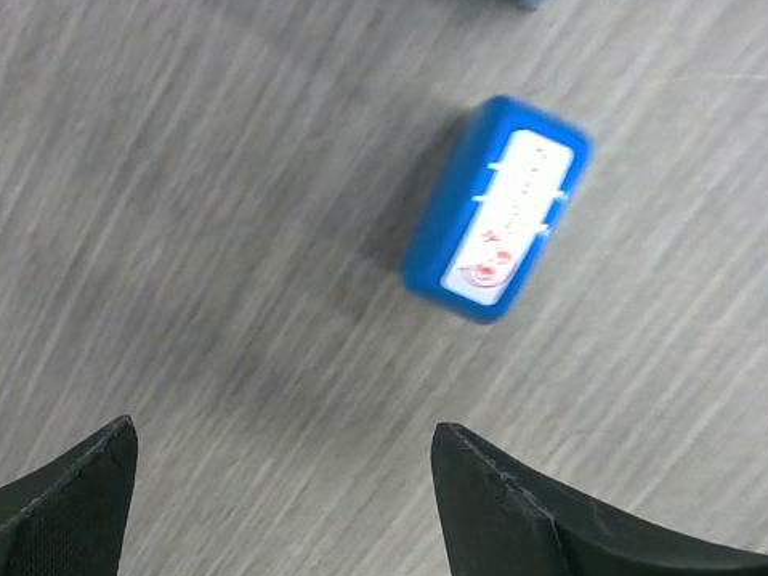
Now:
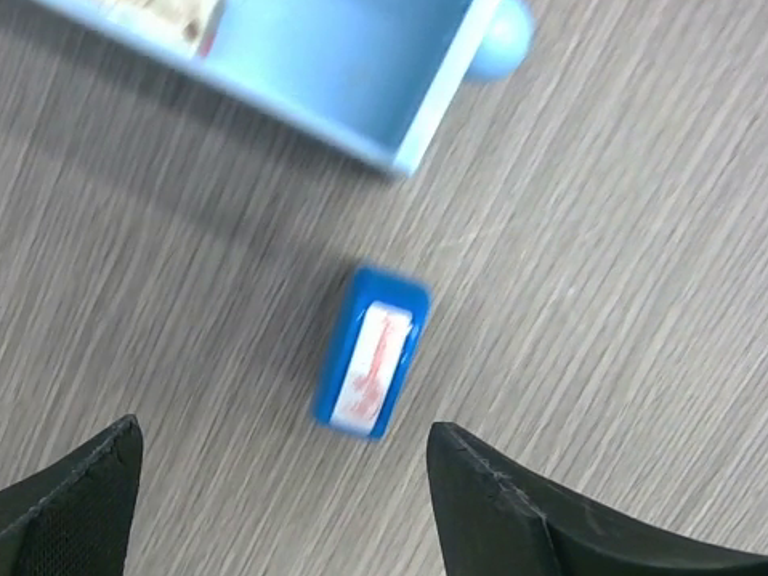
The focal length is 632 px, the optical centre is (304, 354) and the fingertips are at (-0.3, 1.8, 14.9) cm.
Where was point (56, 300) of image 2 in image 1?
[90, 129]
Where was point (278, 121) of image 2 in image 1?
out of view
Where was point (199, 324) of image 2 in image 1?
[263, 175]
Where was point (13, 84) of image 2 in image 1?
out of view
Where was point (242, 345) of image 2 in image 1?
[313, 208]
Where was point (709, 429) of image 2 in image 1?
out of view
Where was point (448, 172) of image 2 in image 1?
[608, 1]
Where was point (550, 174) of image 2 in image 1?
[745, 13]
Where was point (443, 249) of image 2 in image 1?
[583, 106]
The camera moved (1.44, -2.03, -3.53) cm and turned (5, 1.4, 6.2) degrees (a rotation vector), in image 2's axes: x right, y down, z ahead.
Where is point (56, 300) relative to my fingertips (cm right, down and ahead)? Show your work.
In image 1: (90, 129)
Lens distortion: small
With the camera's turn undone = (90, 129) rotated by (-5, -1.4, -6.2) degrees = (58, 212)
Shift in y = 212 - 300 = -88 px
Pixels from centre = 212 - 354 = -142 px
Depth = (focal length × move down - pixels from centre × move ahead) / shift = (632 × (-2.03) - (-142) × (-3.53)) / (-88) = (-1282.96 - 501.26) / (-88) = -1784.22 / (-88) = 20.3 cm
Right of the camera = (x - centre x) × depth / focal length = (56 - 304) × 20.3 / 632 = -8.0 cm
Down from the camera = (y - centre y) × depth / focal length = (300 - 354) × 20.3 / 632 = -1.7 cm
From the fingertips = (right, down, depth) - fingertips = (-8.0, -1.7, 20.3) - (-0.3, 1.8, 14.9) = (-7.7, -3.5, 5.4) cm
Between the fingers? no
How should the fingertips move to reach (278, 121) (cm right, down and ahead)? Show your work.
In image 1: out of view, so can't triangulate
Depth by eye ≈ 18.5 cm
Right of the camera = (x - centre x) × depth / focal length = (278 - 304) × 18.5 / 632 = -0.8 cm
Down from the camera = (y - centre y) × depth / focal length = (121 - 354) × 18.5 / 632 = -6.8 cm
From the fingertips = (right, down, depth) - fingertips = (-0.8, -6.8, 18.5) - (-0.3, 1.8, 14.9) = (-0.5, -8.6, 3.6) cm
Between the fingers? no
